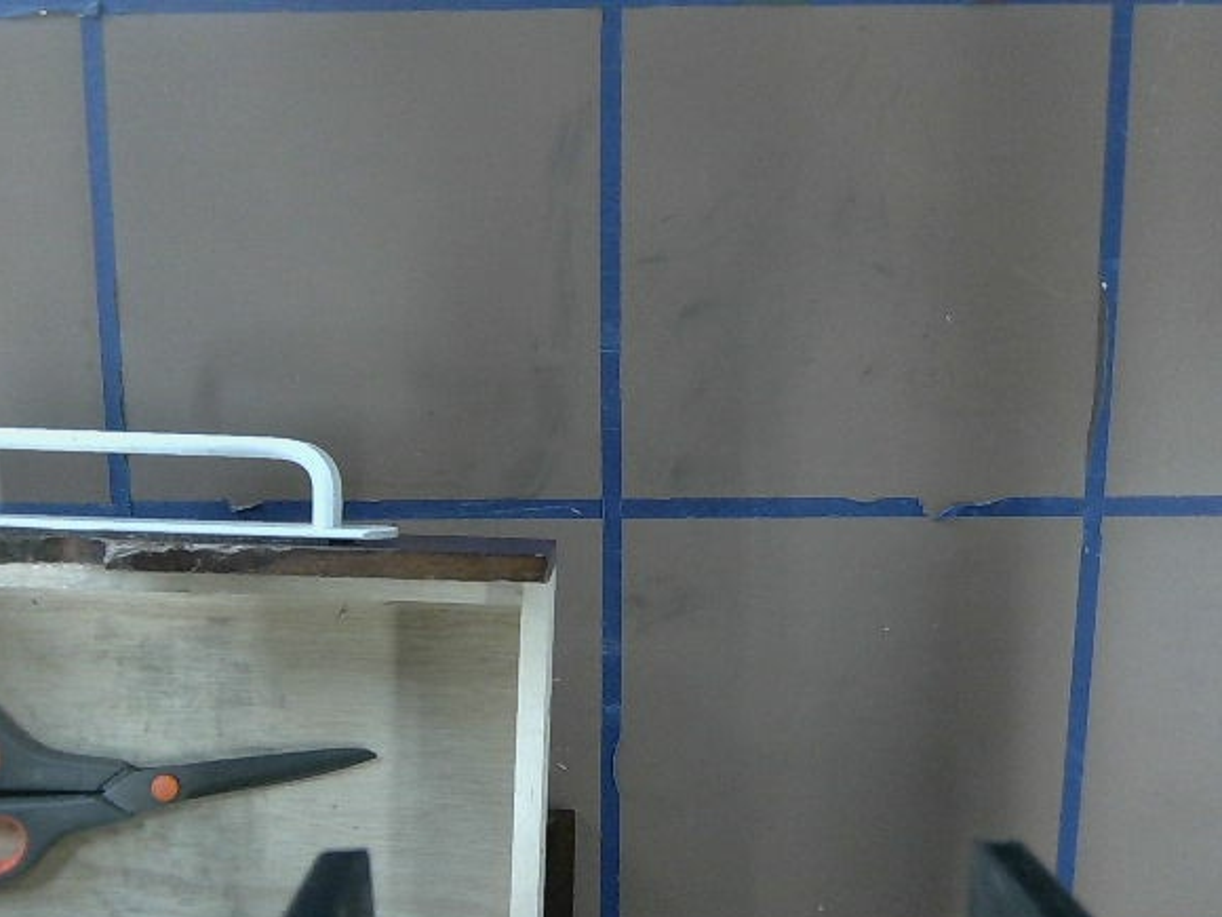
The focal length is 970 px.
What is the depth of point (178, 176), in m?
0.464
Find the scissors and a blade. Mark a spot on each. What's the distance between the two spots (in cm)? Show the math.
Scissors: pixel (30, 791), depth: about 36.0 cm
Blade: pixel (148, 789), depth: about 35.9 cm
Difference across the image: about 4.5 cm
Depth difference = 36.0 - 35.9 = 0.1 cm
Distance = sqrt(difference across the image^2 + depth difference^2) = sqrt(4.5^2 + 0.1^2) = 4.5 cm
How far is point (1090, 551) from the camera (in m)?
0.484
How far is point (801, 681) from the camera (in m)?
0.495
